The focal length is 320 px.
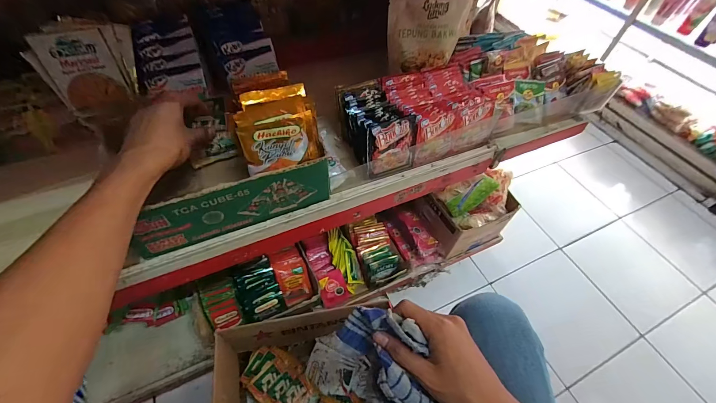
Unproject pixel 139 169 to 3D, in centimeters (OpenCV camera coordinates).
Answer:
(-20.0, -3.0, 29.0)

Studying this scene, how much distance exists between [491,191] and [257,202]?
2.093 ft

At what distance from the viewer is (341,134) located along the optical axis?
0.54 metres

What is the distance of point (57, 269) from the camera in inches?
7.84

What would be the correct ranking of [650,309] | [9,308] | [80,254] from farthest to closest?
[650,309], [80,254], [9,308]

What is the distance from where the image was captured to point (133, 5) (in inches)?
20.79

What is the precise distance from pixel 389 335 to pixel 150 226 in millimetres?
294

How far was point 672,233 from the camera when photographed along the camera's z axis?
3.963 feet

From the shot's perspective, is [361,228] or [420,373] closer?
[420,373]

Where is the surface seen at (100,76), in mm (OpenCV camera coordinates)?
(-370, -180, 456)

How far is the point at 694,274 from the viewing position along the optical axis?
1178 millimetres

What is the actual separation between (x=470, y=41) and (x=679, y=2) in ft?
3.62

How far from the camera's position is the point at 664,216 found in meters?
1.22

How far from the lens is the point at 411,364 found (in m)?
0.33

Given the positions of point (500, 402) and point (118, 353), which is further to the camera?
point (118, 353)

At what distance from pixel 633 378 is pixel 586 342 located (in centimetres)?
13.4

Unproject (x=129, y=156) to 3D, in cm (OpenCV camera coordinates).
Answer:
(-21.3, -4.2, 29.5)

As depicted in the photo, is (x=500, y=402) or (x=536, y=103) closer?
(x=500, y=402)

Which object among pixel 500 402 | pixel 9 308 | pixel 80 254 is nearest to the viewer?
pixel 9 308

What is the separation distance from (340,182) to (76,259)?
0.32m

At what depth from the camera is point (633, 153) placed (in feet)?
4.23

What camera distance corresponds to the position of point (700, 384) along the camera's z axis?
100.6cm

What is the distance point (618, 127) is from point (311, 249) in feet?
4.52
